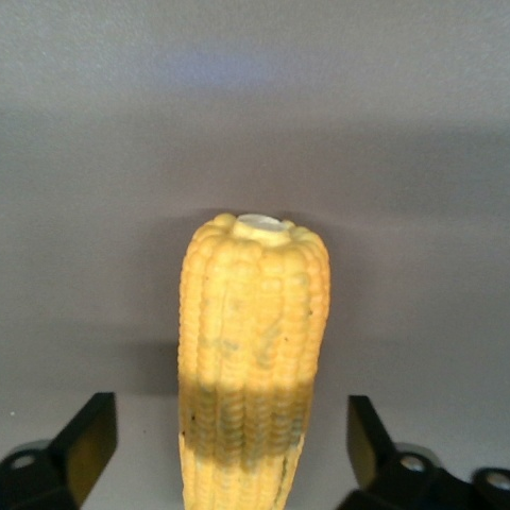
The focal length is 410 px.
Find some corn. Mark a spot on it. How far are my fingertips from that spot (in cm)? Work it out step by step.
Where the fingertips would meet: at (235, 406), depth ≈ 16.4 cm
Corn: at (254, 281), depth ≈ 11.7 cm
Forward = object depth - fingertip depth = 11.7 - 16.4 = -4.7 cm
Right of the fingertips ≈ 0.8 cm
Down from the fingertips ≈ -5.3 cm
Total distance = sqrt(forward^2 + right^2 + down^2) = sqrt((-4.7)^2 + 0.8^2 + (-5.3)^2) = 7.1 cm
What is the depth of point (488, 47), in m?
0.132
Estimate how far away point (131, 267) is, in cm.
16.3
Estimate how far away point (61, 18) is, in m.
0.132
